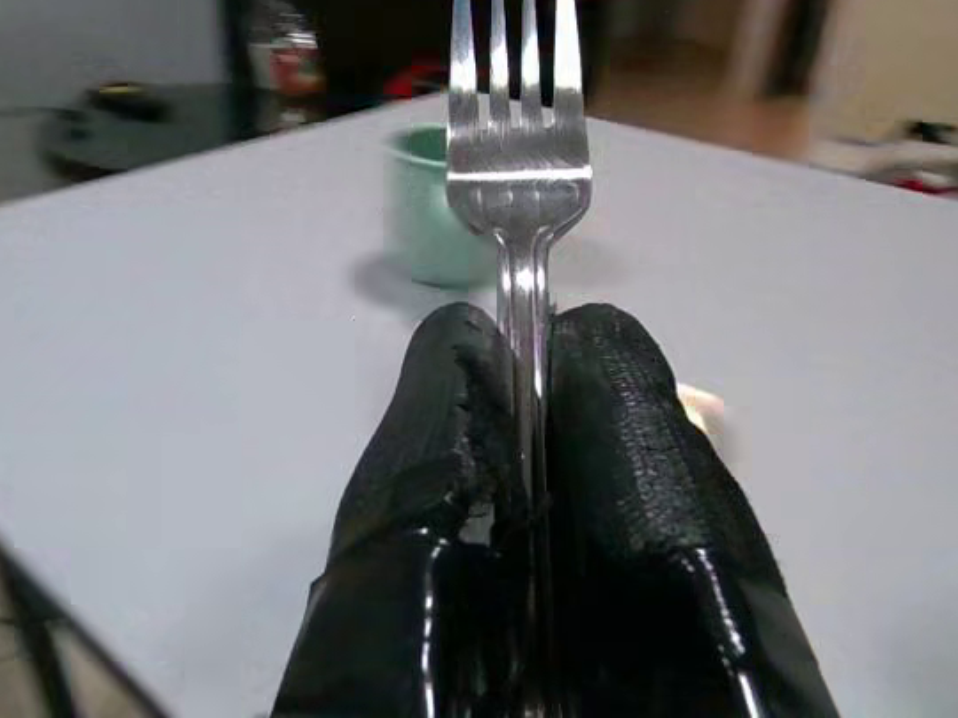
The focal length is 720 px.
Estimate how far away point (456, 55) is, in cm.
13.1
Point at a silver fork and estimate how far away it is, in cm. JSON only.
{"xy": [515, 151], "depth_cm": 12.1}
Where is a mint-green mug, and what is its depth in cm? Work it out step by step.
Pixel: (428, 204)
Endpoints: (394, 136), (454, 288)
Span in the image = sqrt((454 - 394)^2 + (288 - 136)^2) = 163 px
Physical span: about 9.1 cm
Depth = focal length * physical span / span in the image = 720 * 9.1 / 163 = 40.2 cm
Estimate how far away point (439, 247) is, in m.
0.38
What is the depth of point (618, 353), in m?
0.08
